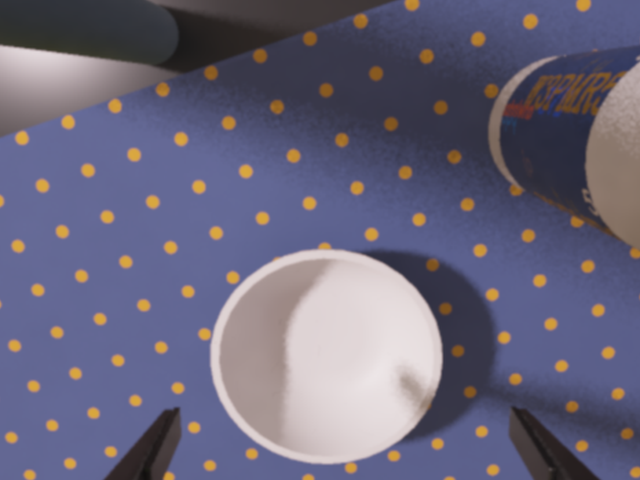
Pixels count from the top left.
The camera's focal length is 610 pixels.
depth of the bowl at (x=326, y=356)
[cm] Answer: 25.4 centimetres.
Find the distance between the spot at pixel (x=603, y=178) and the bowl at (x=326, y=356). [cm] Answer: 14.4 centimetres.
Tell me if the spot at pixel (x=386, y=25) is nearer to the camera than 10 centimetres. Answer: No.
